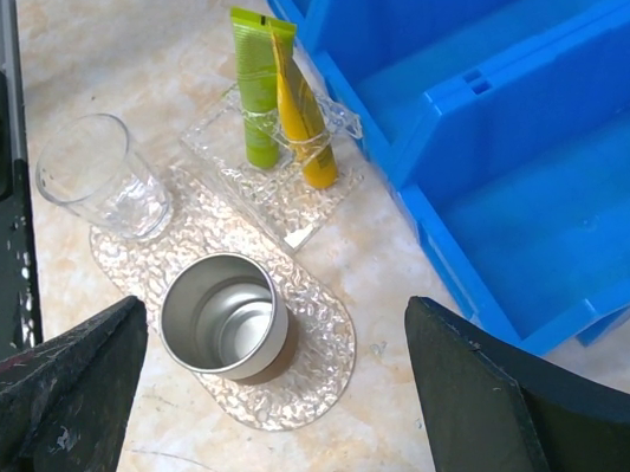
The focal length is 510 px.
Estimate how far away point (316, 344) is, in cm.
37.8
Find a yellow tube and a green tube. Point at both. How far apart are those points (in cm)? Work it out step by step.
Yellow tube: at (300, 114), depth ≈ 34.5 cm
Green tube: at (255, 26), depth ≈ 33.2 cm
Offset in the image plane ≈ 6.1 cm
Depth offset = 34.5 − 33.2 = 1.3 cm
Total distance = √(offset in the image plane² + depth offset²) = √(6.1² + 1.3²) = 6.2 cm
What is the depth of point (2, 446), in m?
0.073
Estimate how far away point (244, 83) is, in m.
0.369
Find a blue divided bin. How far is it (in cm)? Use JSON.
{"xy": [596, 174], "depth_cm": 37.7}
